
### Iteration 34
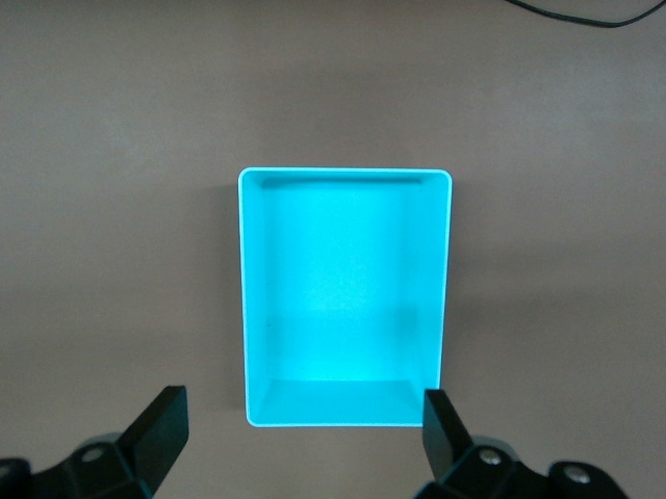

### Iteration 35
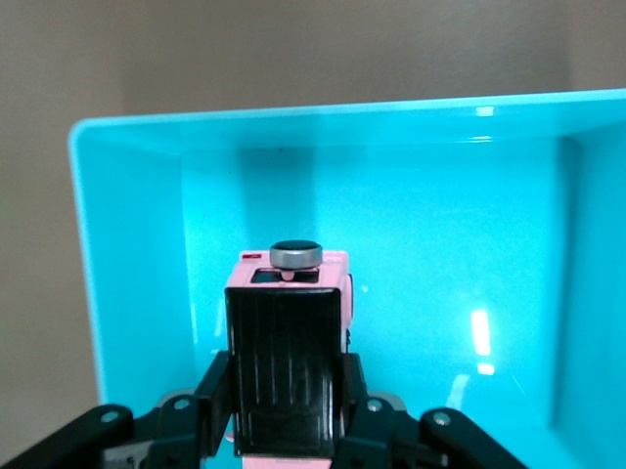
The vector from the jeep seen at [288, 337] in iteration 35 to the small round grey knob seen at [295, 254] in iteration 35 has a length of 1.3 inches.
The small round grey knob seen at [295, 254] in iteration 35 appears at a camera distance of 6.0 inches.
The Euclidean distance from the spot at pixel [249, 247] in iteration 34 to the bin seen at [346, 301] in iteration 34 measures 6.5 inches.
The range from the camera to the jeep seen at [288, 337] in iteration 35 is 5.5 inches.
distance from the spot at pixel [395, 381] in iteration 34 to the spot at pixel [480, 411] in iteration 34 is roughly 5.5 inches
